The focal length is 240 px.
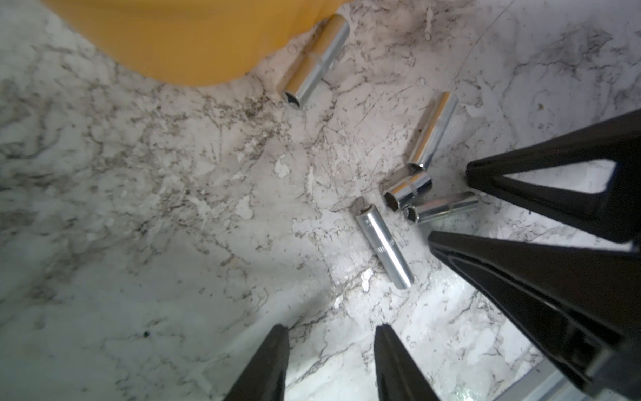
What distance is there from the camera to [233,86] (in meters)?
0.11

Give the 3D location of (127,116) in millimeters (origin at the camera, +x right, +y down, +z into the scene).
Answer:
(-75, -31, 94)

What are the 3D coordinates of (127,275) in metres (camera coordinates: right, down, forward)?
(-0.076, 0.028, 0.094)

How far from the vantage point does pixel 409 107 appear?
0.13m

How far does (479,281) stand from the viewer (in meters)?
0.11

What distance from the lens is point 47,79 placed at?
0.09 metres

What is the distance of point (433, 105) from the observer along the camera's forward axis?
0.14 metres

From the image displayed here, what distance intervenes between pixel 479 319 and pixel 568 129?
0.506ft

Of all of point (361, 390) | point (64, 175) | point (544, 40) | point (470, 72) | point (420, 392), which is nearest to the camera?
point (420, 392)

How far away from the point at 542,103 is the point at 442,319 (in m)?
0.16

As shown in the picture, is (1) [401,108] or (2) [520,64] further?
(2) [520,64]

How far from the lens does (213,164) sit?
10.3cm

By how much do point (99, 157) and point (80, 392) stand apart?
0.08m

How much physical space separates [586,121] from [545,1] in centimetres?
9.2

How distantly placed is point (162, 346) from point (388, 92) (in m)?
0.15

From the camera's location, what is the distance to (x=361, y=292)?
0.408 feet

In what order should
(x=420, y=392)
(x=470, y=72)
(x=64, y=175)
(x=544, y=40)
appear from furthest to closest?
(x=544, y=40) → (x=470, y=72) → (x=64, y=175) → (x=420, y=392)

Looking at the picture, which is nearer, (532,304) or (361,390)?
(532,304)

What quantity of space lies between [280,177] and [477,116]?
0.431 ft

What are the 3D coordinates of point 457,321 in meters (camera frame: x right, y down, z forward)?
(0.086, 0.070, 0.144)

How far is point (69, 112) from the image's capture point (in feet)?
0.29

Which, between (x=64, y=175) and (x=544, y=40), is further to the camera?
(x=544, y=40)

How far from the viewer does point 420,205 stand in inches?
4.95
